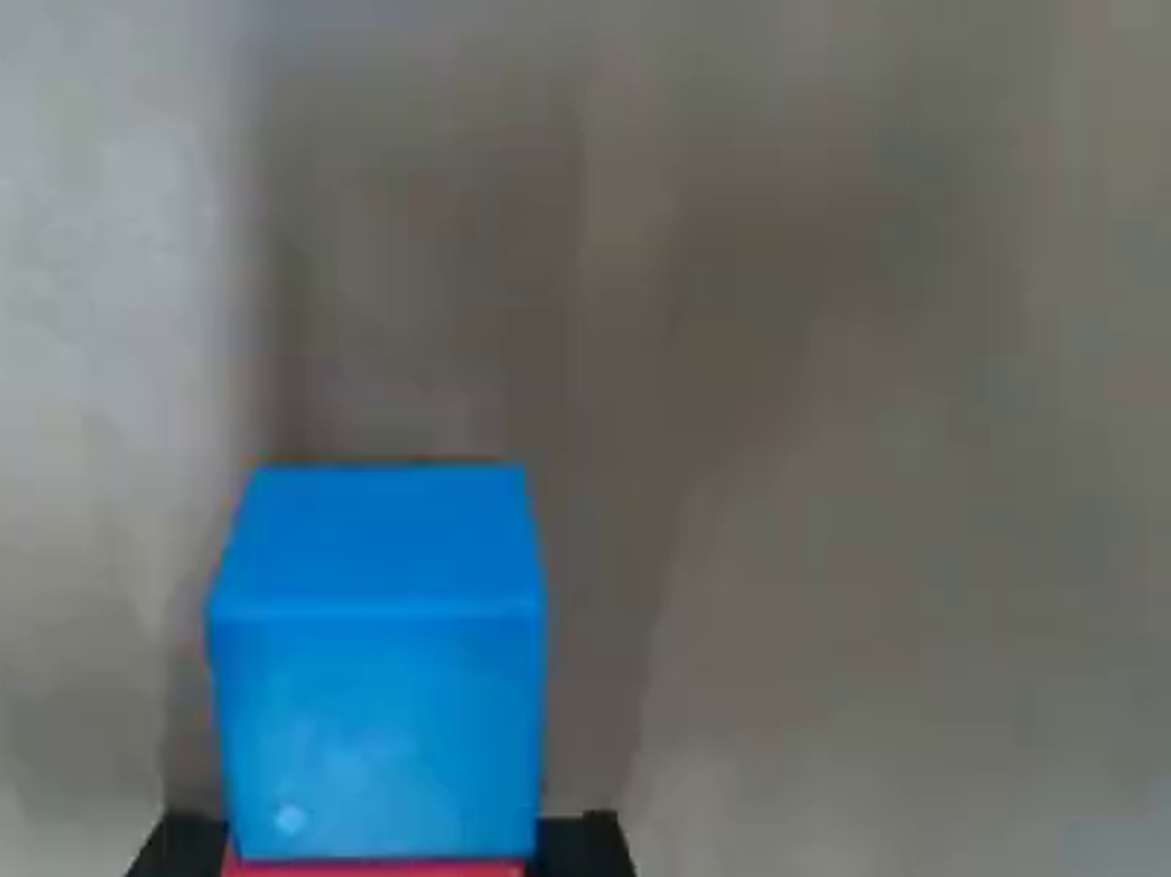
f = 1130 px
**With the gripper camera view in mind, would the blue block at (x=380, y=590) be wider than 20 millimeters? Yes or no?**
Yes

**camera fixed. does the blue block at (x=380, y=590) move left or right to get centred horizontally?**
Right

